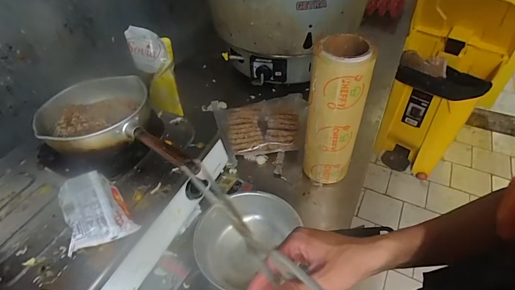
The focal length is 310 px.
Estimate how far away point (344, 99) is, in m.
0.559
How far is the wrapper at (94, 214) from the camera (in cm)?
49.4
